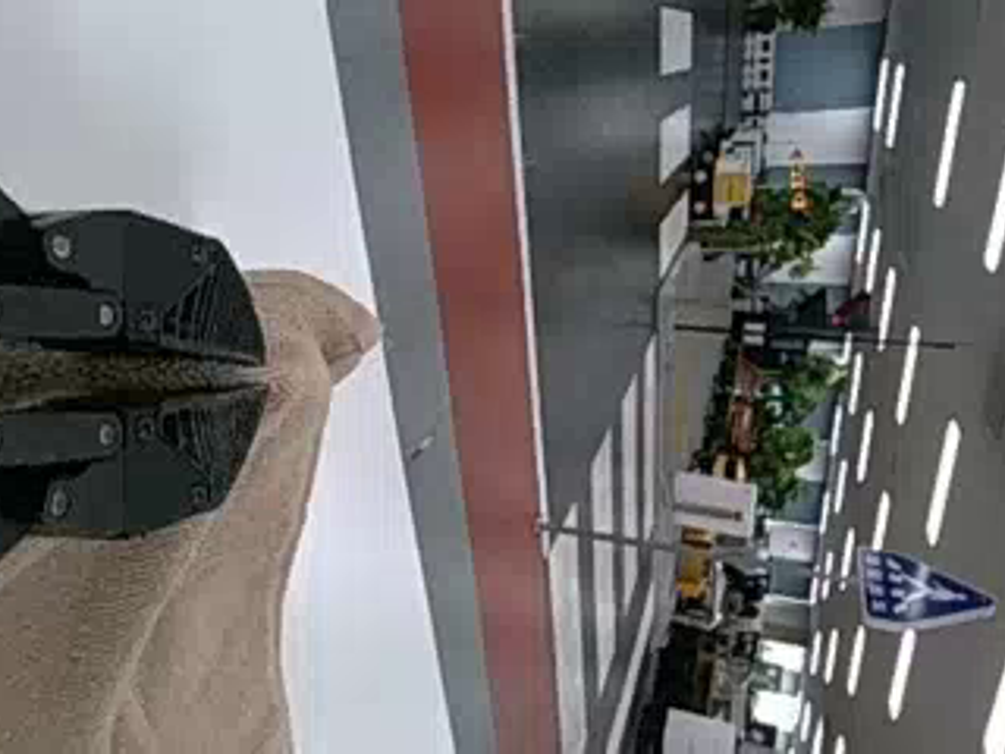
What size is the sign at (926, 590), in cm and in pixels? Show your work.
Physical size ~ 47.3 cm
Opposite edges: (862, 590), (981, 590)
Size in the image = 981 - 862 = 119 px
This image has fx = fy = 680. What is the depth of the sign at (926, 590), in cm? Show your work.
Distance from the camera = focal length * physical size / size in the image = 680 * 47.3 / 119 = 270.3 cm
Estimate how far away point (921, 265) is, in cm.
798.7
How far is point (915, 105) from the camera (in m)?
9.16
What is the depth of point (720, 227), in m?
8.29
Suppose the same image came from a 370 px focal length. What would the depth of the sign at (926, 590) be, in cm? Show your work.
Distance from the camera = focal length * physical size / size in the image = 370 * 47.3 / 119 = 147.1 cm
